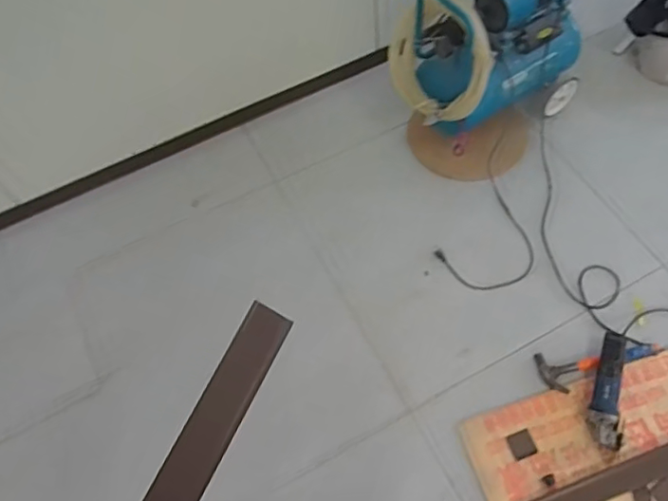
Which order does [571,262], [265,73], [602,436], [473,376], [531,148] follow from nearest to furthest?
1. [602,436]
2. [473,376]
3. [571,262]
4. [531,148]
5. [265,73]

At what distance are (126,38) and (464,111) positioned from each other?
937 mm

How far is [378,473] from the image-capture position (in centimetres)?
135.3

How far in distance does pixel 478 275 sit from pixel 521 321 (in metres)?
0.17

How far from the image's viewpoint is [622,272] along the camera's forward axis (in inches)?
59.82

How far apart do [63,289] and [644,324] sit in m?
1.64

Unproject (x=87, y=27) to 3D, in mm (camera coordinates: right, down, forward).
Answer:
(-620, -562, 1470)

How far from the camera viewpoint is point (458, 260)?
5.208 feet

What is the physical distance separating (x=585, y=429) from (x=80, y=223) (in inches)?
60.62

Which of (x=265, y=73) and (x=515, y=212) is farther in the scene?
(x=265, y=73)

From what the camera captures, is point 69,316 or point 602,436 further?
point 69,316

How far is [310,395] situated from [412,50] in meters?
1.00

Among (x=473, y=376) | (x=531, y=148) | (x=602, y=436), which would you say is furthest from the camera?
(x=531, y=148)

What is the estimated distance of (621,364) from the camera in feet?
4.38

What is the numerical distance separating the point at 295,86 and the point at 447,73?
0.64m

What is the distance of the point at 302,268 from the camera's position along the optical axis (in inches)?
61.96

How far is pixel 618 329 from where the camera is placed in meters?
1.42

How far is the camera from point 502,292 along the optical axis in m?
1.53

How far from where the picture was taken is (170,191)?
5.648ft

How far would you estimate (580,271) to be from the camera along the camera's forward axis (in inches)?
60.65

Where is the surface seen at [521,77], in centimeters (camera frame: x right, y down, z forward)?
(55.9, -51.6, 165.6)

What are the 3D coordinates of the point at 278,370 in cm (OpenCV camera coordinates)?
(-13.7, 30.0, 142.4)

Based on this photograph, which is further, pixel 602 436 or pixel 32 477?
pixel 32 477
